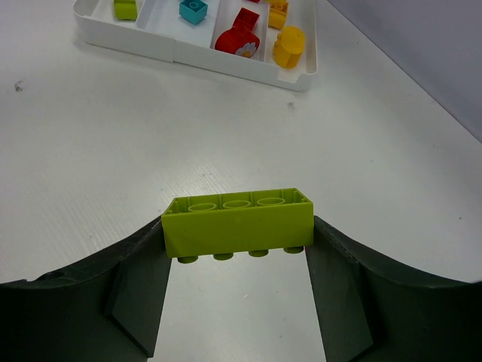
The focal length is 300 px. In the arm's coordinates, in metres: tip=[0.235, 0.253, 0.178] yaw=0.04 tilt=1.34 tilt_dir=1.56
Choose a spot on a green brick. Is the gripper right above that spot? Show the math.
Green brick: at (221, 224)
Going straight down, the gripper lands at: (238, 221)
Offset right in the image ≈ -0.011 m
Offset up in the image ≈ -0.010 m
Image right, in the arm's axes = (cos(yaw), sin(yaw)) = (cos(0.04), sin(0.04)) = (0.999, 0.040)
Image up, in the arm's axes = (-sin(yaw), cos(yaw)) = (-0.040, 0.999)
Move = offset right × image right + offset up × image up = -0.011 × (0.999, 0.040) + (-0.010) × (-0.040, 0.999) = (-0.011, -0.010) m
Target = tip + move = (0.235, 0.253) + (-0.011, -0.010) = (0.224, 0.243) m
Distance to move = √((-0.011)² + (-0.010)²) = 0.015 m
Lined up (within 0.02 m)? 0.015 < 0.02, so yes
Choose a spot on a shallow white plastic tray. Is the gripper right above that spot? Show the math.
Shallow white plastic tray: at (161, 35)
Going straight down, the gripper lands at: (238, 221)
Offset right in the image ≈ -0.076 m
Offset up in the image ≈ 0.296 m
Image right, in the arm's axes = (cos(yaw), sin(yaw)) = (cos(0.04), sin(0.04)) = (0.999, 0.040)
Image up, in the arm's axes = (-sin(yaw), cos(yaw)) = (-0.040, 0.999)
Move = offset right × image right + offset up × image up = -0.076 × (0.999, 0.040) + 0.296 × (-0.040, 0.999) = (-0.088, 0.293) m
Target = tip + move = (0.235, 0.253) + (-0.088, 0.293) = (0.147, 0.546) m
Distance to move = √((-0.088)² + 0.293²) = 0.306 m
Lined up (within 0.02 m)? 0.306 ≥ 0.02, so no
